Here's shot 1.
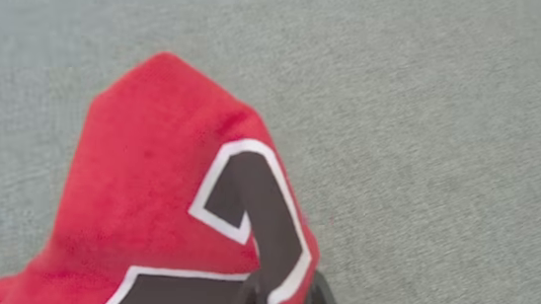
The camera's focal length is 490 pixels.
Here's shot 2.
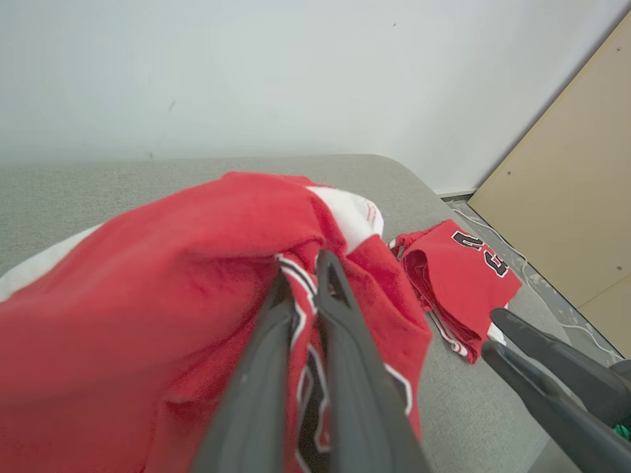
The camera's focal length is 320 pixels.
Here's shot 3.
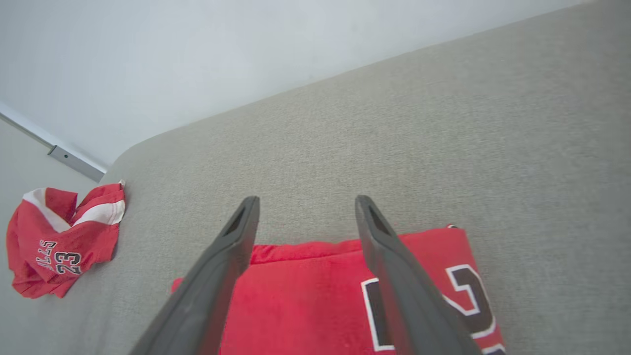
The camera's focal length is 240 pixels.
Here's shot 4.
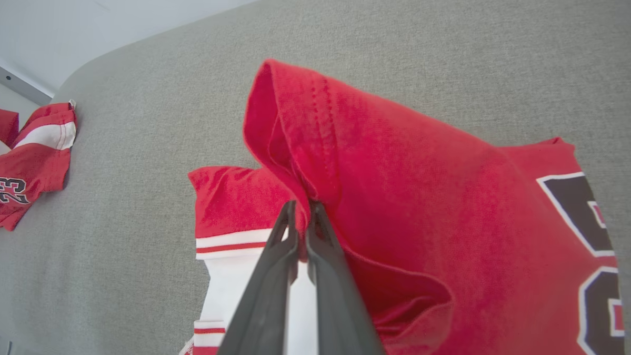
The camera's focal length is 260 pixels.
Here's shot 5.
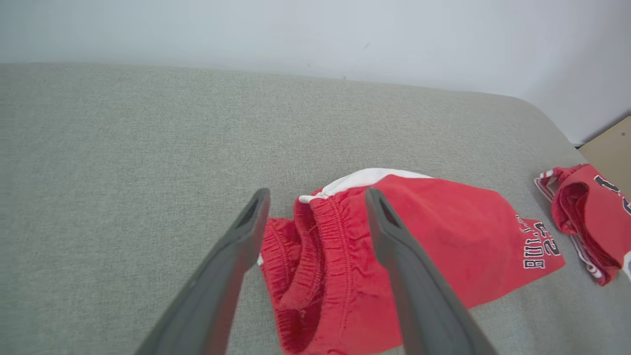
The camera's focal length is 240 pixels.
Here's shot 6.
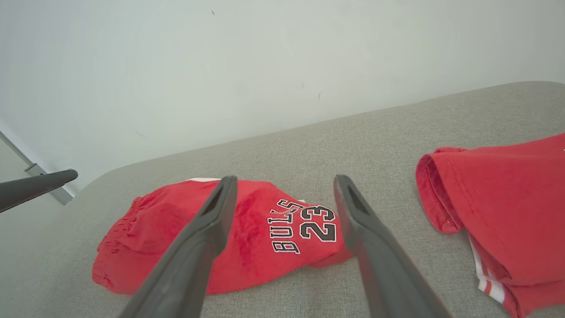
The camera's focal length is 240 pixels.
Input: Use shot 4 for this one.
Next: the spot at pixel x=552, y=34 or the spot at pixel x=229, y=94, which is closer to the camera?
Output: the spot at pixel x=552, y=34
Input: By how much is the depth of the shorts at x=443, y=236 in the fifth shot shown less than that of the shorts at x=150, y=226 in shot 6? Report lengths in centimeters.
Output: 7.9 cm
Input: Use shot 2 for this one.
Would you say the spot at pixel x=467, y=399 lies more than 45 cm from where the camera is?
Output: no
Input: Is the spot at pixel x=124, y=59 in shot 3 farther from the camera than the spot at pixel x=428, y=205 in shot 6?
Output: yes
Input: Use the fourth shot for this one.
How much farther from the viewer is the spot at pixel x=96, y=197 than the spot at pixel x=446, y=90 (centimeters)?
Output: approximately 7.7 cm
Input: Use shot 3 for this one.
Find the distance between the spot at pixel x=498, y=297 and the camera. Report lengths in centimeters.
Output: approximately 15.9 cm
